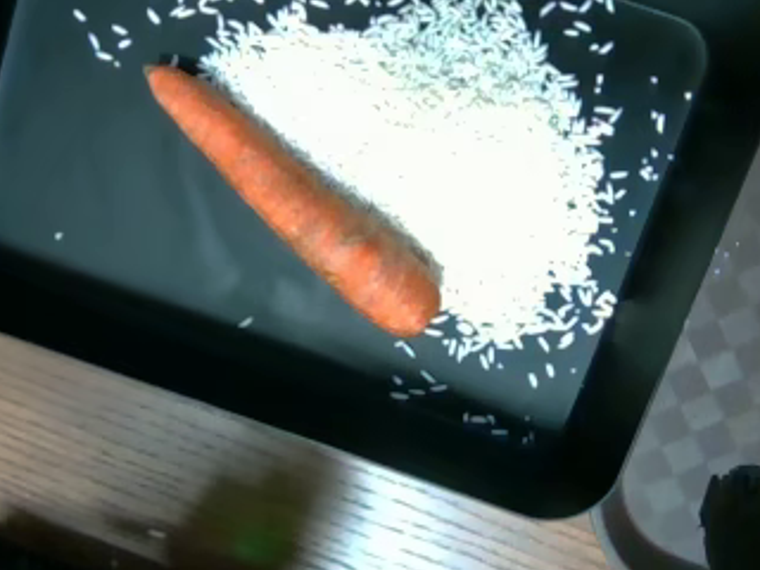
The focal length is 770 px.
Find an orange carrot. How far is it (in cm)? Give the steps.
Position in the image: (355, 250)
Opposite edges: (158, 67), (428, 320)
Size in the image = sqrt((428 - 158)^2 + (320 - 67)^2) = 370 px
True size: about 13.4 cm
Depth = focal length * true size / size in the image = 770 * 13.4 / 370 = 27.9 cm
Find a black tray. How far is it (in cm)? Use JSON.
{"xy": [32, 165], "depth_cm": 29.9}
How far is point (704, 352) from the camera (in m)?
0.28
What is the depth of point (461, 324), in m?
0.29
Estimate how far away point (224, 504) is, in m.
0.31
